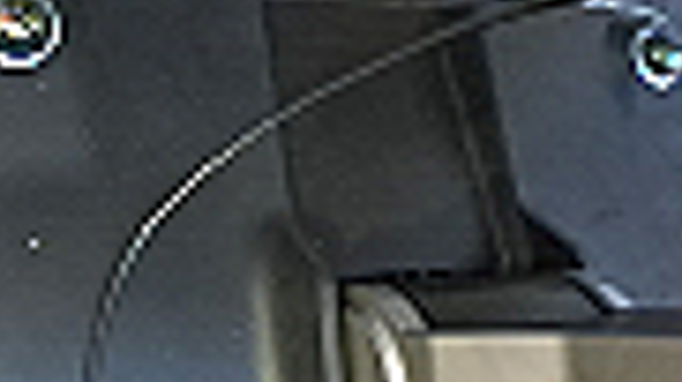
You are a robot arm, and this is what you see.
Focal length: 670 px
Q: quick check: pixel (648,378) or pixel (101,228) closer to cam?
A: pixel (648,378)
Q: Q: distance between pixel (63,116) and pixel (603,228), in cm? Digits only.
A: 42.9
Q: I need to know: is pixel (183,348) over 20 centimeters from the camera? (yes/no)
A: Yes
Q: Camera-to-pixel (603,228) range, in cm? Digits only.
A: 58.6
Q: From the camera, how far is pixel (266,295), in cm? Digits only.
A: 42.4
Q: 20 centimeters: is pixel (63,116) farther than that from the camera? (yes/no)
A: Yes
